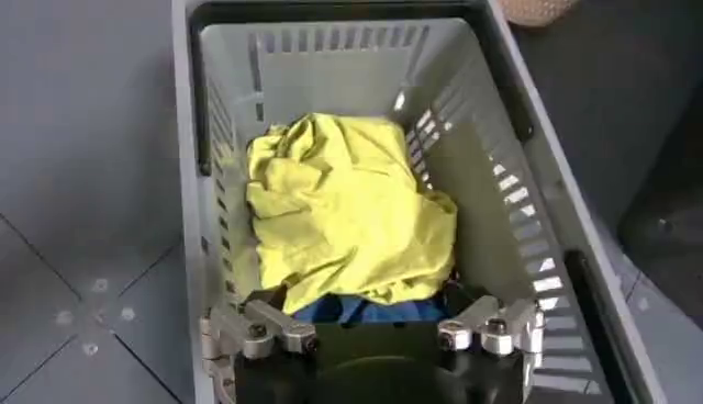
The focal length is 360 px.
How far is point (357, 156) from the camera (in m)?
0.446
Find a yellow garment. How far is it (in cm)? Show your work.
Location: (355, 232)
Edges: (254, 218), (449, 199)
Apparent size = √((449 - 254)² + (218 - 199)²) = 196 px
Physical size ≈ 23.3 cm
Depth = focal length · physical size / apparent size = 360 · 23.3 / 196 = 42.8 cm
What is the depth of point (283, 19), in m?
0.346
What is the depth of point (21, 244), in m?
0.414
